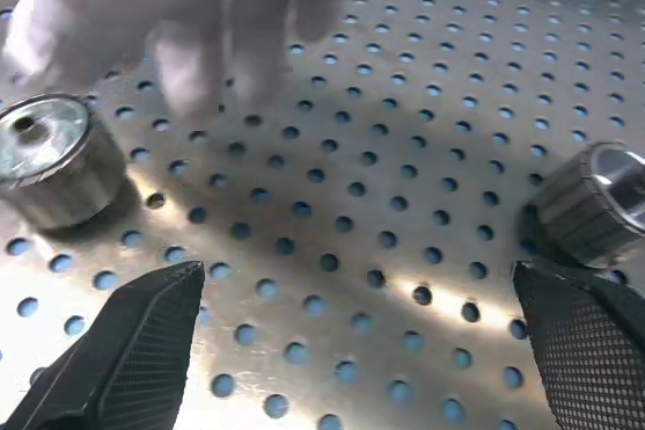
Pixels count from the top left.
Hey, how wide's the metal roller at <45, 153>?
Approximately 3.5 centimetres.
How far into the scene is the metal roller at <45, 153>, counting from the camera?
Approximately 13.1 centimetres.
